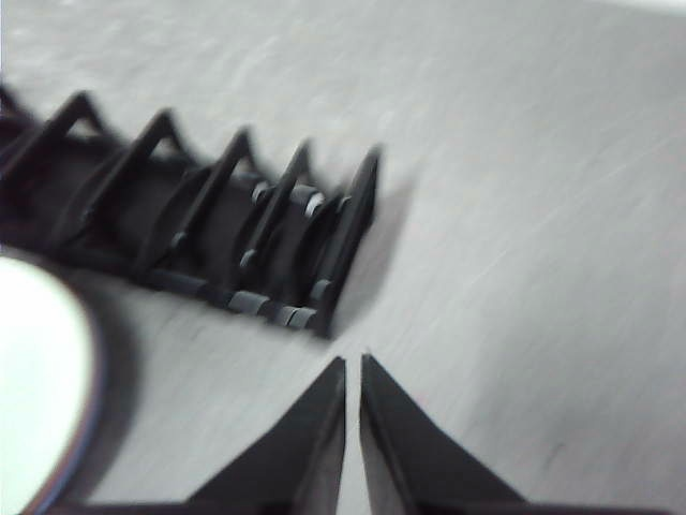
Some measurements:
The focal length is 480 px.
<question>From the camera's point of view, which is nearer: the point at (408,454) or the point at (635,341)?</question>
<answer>the point at (408,454)</answer>
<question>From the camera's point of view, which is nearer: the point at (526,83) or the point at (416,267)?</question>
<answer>the point at (416,267)</answer>
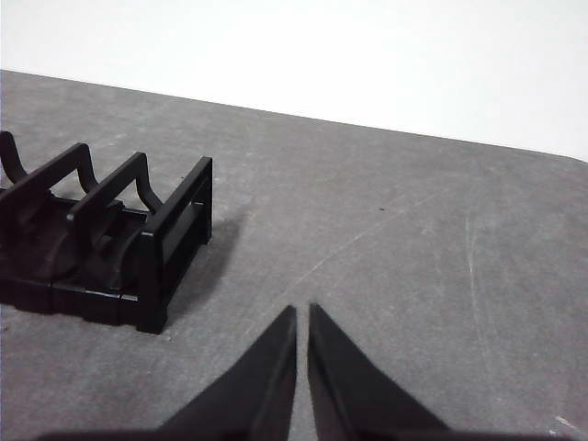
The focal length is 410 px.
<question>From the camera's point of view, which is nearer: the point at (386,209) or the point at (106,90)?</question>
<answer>the point at (386,209)</answer>
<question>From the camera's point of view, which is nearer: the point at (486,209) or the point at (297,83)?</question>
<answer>the point at (486,209)</answer>
